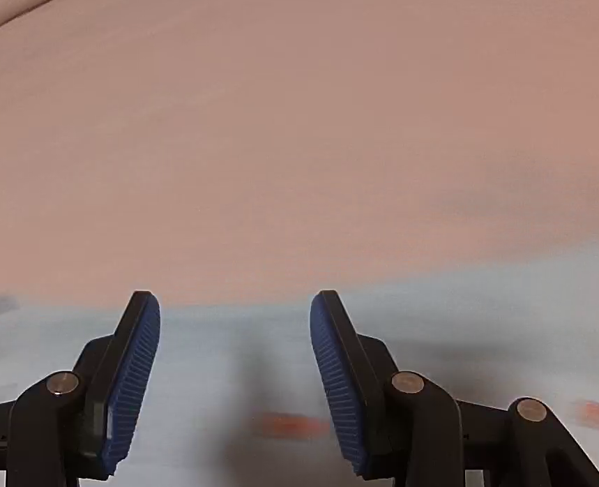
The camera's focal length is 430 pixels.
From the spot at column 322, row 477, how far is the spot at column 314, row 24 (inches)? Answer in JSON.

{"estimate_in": 12.1}

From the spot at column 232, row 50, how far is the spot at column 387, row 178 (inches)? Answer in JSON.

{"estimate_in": 6.9}

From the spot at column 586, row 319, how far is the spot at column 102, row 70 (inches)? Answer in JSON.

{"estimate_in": 16.4}

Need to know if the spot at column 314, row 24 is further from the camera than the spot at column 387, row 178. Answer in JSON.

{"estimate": true}

